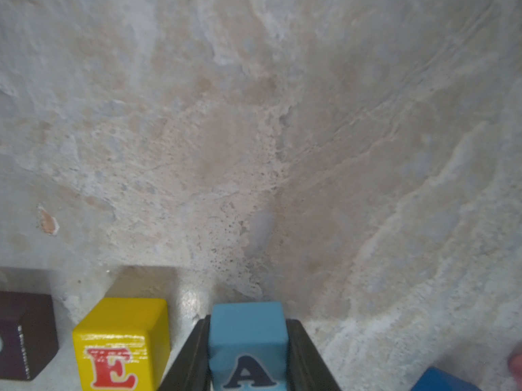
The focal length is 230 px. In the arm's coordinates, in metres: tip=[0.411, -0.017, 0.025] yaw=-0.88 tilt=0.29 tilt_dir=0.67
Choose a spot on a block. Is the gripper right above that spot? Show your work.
Block: pixel (246, 340)
Where the gripper would land: (249, 330)
Offset right in the picture: about 0.000 m
Offset up in the picture: about 0.004 m
Picture right, in the arm's axes = (cos(yaw), sin(yaw)) = (cos(-0.88), sin(-0.88)) = (0.637, -0.771)
Picture up, in the arm's axes = (-sin(yaw), cos(yaw)) = (0.771, 0.637)
Move = offset right * picture right + offset up * picture up = 0.000 * (0.637, -0.771) + 0.004 * (0.771, 0.637) = (0.003, 0.003) m
Goal = tip + move = (0.411, -0.017) + (0.003, 0.003) = (0.414, -0.014) m
Length of the move = sqrt(0.003^2 + 0.003^2) = 0.004 m
Lined up (within 0.02 m)? 0.004 < 0.02, so yes
